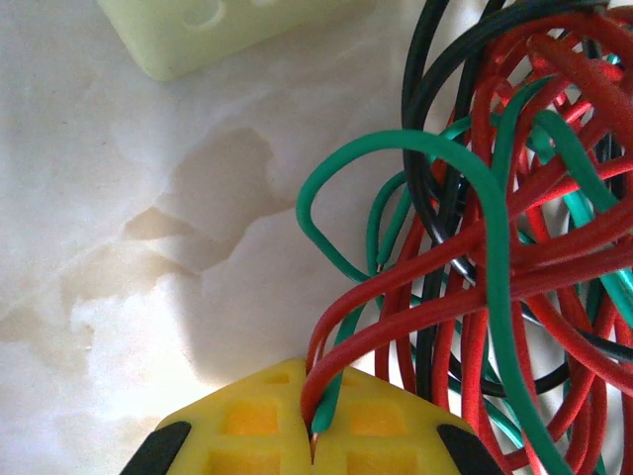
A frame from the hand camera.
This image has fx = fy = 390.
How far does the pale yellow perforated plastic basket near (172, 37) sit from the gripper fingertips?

roughly 82 millimetres

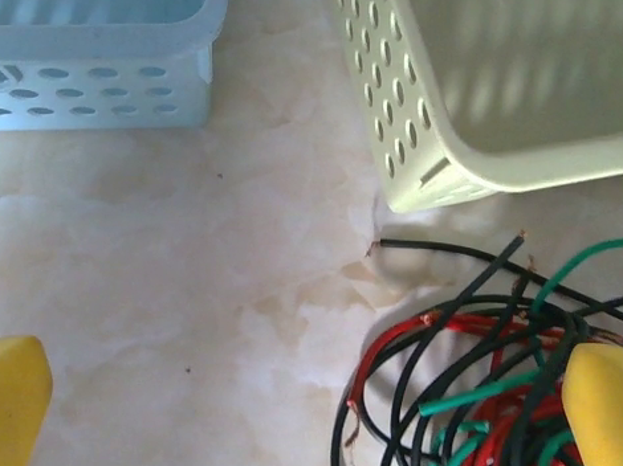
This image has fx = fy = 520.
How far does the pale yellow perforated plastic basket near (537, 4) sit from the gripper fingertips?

roughly 227 millimetres

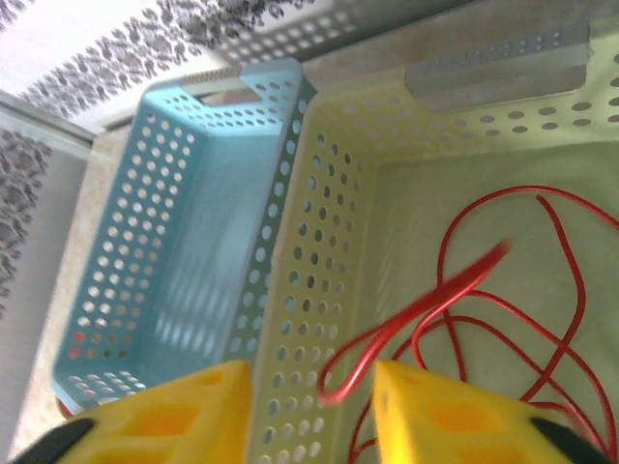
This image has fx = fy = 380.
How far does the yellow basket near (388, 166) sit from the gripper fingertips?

roughly 209 millimetres

